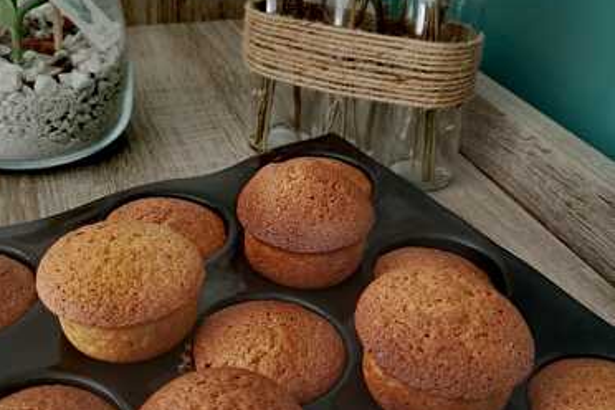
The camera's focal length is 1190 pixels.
> So how far away from us is the jute rope wrapping in this picture?
~26.9 in
> So how far away from us is the clear glass vase near x=432, y=22 in this picture?
~26.8 in
> So how far away from us is the spot at pixel x=53, y=162 in this picture?
~28.4 in
> So how far away from us is the spot at pixel x=597, y=217 in this picture?
~26.0 in
> So how far away from us is the spot at pixel x=63, y=0 in this picture?
~27.2 in
> So how far away from us is the spot at pixel x=354, y=86 in this picture?
~27.3 in
> How far is it from the jute rope wrapping near x=362, y=61 over to the clear glass vase near x=432, y=22?
~1.8 in
